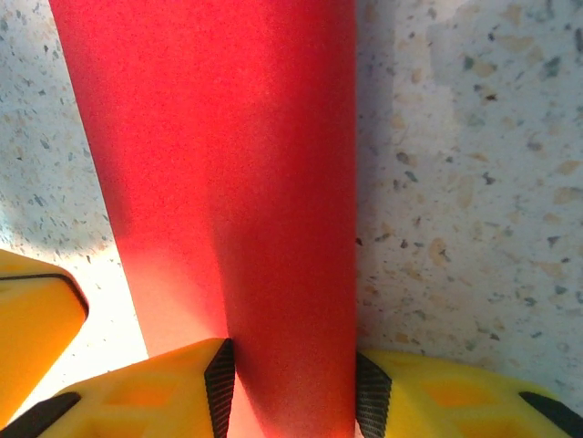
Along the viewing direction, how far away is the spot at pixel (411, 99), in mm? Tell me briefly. The range from the camera to the spot at pixel (411, 99) is 62 millimeters.
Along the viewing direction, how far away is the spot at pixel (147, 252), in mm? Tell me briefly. The range from the camera to the spot at pixel (147, 252) is 104 millimeters.
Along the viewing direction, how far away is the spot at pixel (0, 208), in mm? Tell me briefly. The range from the camera to the spot at pixel (0, 208) is 150 millimeters.
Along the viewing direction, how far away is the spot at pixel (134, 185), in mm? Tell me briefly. The range from the camera to the spot at pixel (134, 185) is 94 millimeters.
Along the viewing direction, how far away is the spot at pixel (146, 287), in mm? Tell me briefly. The range from the camera to the spot at pixel (146, 287) is 114 millimeters.
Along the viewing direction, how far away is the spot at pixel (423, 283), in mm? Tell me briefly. The range from the camera to the spot at pixel (423, 283) is 73 millimeters.
